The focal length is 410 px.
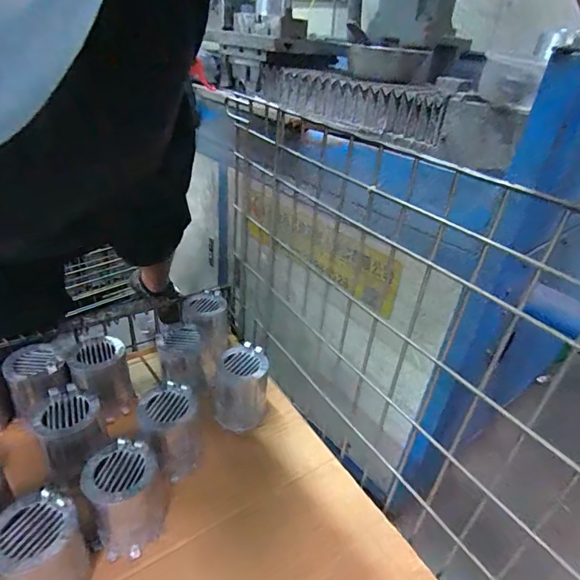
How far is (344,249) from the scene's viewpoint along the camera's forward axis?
0.78 m

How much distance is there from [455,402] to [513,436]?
73 mm

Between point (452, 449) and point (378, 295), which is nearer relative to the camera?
point (452, 449)

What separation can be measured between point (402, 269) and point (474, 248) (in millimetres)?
282

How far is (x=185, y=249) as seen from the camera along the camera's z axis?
50.64 inches

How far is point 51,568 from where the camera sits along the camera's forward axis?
0.44 meters

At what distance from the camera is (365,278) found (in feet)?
2.51

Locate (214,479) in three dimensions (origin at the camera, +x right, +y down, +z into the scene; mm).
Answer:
(-118, 294, 635)

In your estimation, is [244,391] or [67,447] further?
[244,391]

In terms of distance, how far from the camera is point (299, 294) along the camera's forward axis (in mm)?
682

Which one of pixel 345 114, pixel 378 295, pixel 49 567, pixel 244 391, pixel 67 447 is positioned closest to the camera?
pixel 49 567

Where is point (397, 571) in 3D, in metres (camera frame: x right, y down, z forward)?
(0.138, 0.362, 0.525)

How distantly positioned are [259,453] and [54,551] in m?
0.32

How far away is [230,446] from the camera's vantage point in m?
0.69

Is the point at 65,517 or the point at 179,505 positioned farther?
the point at 179,505

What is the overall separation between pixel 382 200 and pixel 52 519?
0.52 m

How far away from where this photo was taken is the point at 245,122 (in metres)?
0.69

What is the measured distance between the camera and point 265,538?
56.4 cm

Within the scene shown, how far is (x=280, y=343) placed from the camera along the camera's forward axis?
0.76m

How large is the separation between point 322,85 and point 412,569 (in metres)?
0.91

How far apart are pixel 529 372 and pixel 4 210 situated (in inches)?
25.85

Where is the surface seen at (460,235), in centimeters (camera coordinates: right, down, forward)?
(16.7, -5.3, 40.0)

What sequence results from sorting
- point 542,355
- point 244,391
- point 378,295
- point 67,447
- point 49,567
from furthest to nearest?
point 378,295, point 244,391, point 67,447, point 49,567, point 542,355
